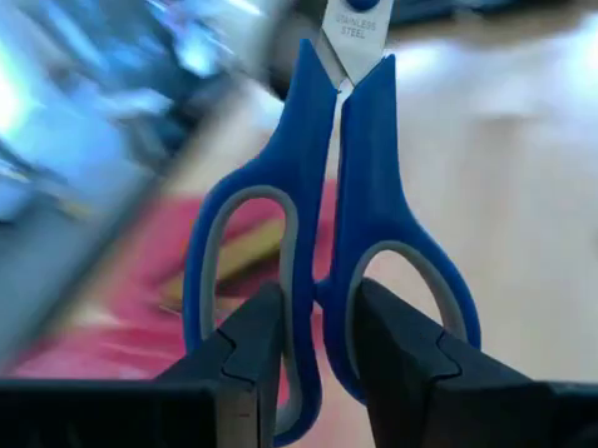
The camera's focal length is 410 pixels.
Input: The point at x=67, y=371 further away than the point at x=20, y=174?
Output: No.
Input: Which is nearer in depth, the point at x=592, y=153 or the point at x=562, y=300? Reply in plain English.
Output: Of the point at x=592, y=153 and the point at x=562, y=300, the camera is closer to the point at x=562, y=300.
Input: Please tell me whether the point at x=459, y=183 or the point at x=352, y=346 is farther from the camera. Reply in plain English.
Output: Looking at the point at x=459, y=183 and the point at x=352, y=346, the one further back is the point at x=459, y=183.
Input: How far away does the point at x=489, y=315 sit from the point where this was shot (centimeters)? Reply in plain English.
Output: The depth at the point at x=489, y=315 is 25.2 centimeters.
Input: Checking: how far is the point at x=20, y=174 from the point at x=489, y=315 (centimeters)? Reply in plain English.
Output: The point at x=20, y=174 and the point at x=489, y=315 sit about 293.8 centimeters from each other.
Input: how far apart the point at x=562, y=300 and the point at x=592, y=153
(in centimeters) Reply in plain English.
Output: A string stretched from the point at x=562, y=300 to the point at x=592, y=153 would measure 12.4 centimeters.
